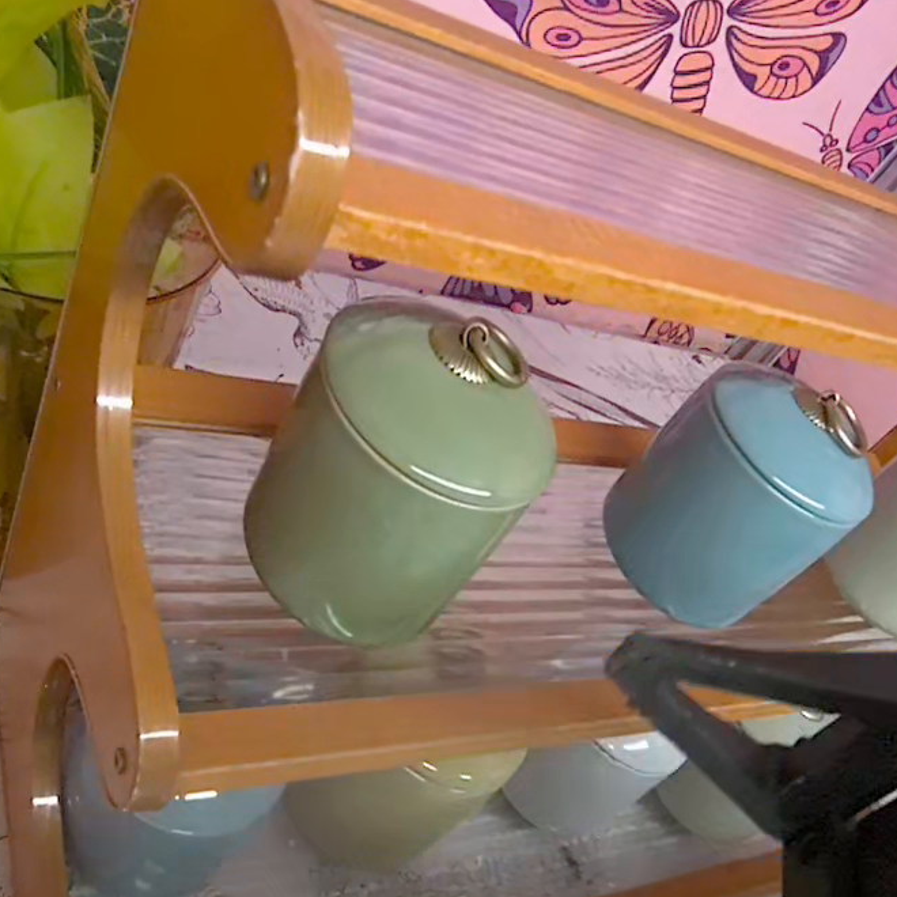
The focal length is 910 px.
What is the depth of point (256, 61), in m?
0.166
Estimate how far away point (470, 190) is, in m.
0.187
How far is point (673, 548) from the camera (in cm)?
35.1
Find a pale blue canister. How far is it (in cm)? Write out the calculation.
Location: (752, 479)
Endpoints: (670, 418), (806, 568)
Apparent span = √((806 - 670)² + (568 - 418)²) = 202 px
Actual span ≈ 7.2 cm
Depth = focal length × actual span / apparent span = 910 × 7.2 / 202 = 32.4 cm
